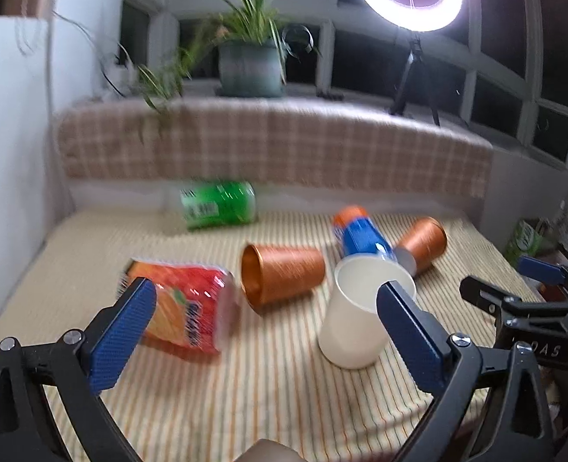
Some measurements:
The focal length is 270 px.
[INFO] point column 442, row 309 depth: 31.8 centimeters.
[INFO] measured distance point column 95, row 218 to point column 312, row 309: 41.4 centimeters.
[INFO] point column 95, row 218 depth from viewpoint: 41.1 centimeters.
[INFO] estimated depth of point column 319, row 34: 94.7 centimeters.
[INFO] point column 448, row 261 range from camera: 41.0 centimeters.
